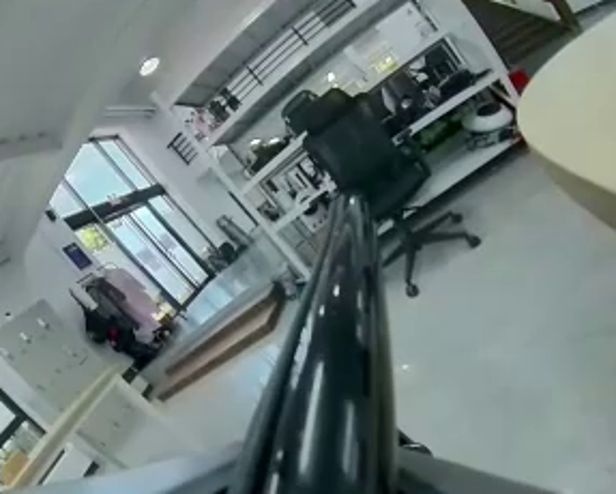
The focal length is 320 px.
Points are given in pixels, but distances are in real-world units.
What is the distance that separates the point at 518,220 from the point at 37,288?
518.4cm

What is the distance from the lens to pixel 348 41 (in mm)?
2359

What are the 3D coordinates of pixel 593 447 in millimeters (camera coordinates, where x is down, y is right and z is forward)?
(434, 646, 491)

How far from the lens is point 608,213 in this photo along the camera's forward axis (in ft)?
0.384

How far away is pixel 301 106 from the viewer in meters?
2.211

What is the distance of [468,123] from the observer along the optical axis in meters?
2.127

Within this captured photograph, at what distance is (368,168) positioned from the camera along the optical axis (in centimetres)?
192.5

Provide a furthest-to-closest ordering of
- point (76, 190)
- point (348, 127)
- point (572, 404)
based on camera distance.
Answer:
point (76, 190) > point (348, 127) > point (572, 404)

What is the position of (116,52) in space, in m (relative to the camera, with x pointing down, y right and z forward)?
(-1.788, -1.713, 2.524)

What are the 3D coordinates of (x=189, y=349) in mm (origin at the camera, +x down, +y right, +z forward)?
(1086, -1290, 3286)

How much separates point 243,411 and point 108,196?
617.2 cm

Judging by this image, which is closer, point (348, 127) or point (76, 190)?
point (348, 127)

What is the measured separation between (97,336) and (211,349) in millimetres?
2077

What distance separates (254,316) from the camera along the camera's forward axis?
114.55 inches

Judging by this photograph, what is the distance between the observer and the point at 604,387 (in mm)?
582

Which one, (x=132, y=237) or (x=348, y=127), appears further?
(x=132, y=237)

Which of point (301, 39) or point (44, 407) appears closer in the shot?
point (44, 407)

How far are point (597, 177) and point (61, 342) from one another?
436.8 centimetres

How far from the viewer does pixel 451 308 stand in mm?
1300

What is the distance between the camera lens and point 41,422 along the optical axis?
2849 mm

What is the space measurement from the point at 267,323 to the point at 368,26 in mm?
2500

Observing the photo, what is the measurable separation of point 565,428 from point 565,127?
796 millimetres

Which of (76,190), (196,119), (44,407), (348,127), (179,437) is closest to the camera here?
(179,437)
